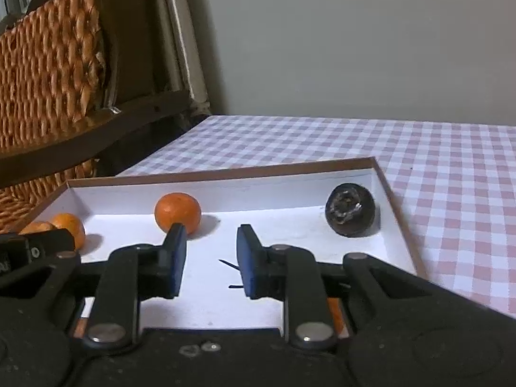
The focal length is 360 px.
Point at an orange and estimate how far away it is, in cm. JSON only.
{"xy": [182, 208], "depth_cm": 29.7}
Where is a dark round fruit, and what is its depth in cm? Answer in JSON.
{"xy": [350, 208], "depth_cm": 25.5}
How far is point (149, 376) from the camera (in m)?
0.05
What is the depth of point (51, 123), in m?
0.72
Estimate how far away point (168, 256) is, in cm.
10.1
